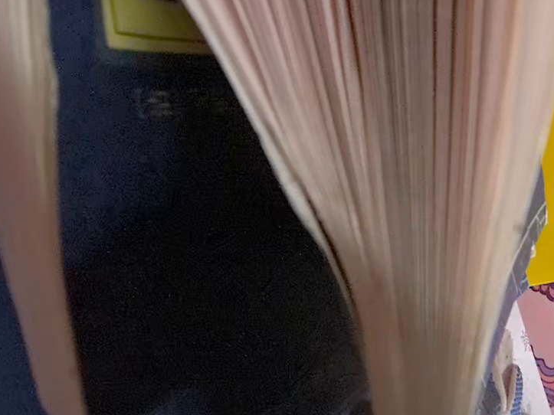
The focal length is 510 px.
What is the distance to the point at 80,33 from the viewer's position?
0.075 metres

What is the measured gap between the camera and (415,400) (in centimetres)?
6.1

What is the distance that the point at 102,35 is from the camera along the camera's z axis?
0.077m

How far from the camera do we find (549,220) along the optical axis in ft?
0.701

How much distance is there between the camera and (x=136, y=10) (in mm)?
80
